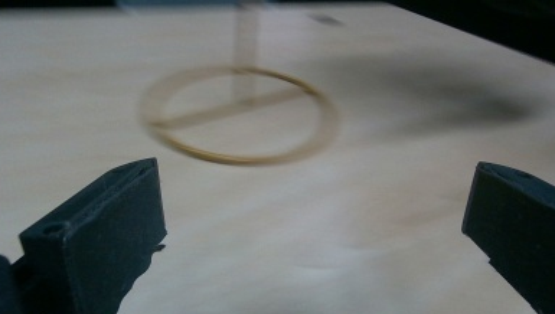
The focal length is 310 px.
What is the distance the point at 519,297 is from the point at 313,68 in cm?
28.9

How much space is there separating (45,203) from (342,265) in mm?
166

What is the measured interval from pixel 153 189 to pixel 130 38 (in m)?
0.376

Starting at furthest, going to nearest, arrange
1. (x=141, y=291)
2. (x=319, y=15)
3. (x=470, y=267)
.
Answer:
(x=319, y=15), (x=470, y=267), (x=141, y=291)

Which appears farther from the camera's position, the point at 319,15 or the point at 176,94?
the point at 319,15

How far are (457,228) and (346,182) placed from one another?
0.239 ft

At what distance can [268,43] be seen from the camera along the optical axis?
16.53 inches

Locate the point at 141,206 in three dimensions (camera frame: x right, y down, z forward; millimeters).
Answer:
(-34, 12, 78)

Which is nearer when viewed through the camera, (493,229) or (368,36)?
(493,229)

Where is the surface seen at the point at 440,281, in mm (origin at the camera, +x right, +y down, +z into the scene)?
(84, 64, 157)

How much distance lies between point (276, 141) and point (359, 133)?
0.246 feet

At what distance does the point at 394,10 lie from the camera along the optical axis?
2.188ft

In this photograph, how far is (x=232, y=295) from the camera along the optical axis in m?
0.141

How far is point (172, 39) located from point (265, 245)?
331 millimetres

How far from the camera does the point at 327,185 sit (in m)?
0.208

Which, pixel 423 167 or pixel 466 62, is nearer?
pixel 423 167

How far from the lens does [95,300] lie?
6.1 cm

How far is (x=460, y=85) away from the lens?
1.216 feet

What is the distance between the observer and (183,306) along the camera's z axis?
0.136m

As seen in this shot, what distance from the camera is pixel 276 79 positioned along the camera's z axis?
0.331 meters

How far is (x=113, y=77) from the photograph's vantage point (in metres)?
0.303

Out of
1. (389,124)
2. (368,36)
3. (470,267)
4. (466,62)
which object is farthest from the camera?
(368,36)

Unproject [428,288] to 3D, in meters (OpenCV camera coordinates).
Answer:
(0.076, 0.066, 0.154)
